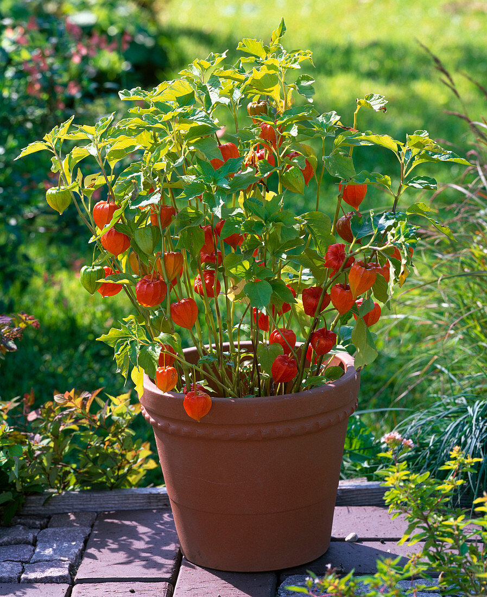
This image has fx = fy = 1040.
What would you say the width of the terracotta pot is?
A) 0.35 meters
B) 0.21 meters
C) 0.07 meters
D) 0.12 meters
A)
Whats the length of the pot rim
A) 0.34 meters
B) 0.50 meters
A)
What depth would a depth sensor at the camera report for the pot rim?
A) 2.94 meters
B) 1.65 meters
B)
